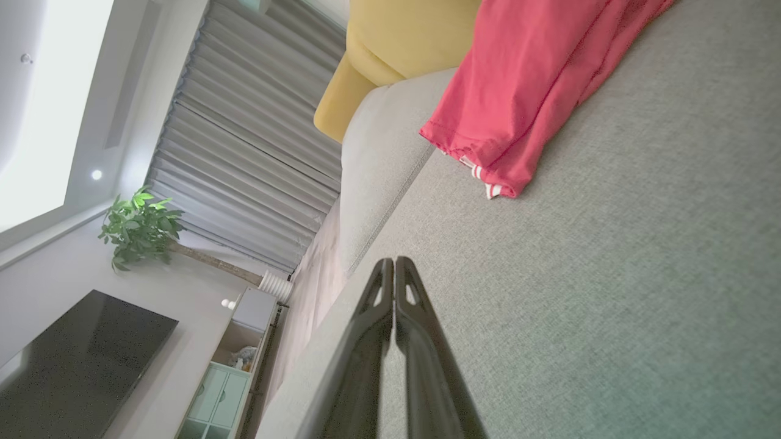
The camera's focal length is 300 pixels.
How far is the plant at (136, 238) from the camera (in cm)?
295.1
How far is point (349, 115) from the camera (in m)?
2.663
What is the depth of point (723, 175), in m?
0.117
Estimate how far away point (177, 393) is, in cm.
220.8
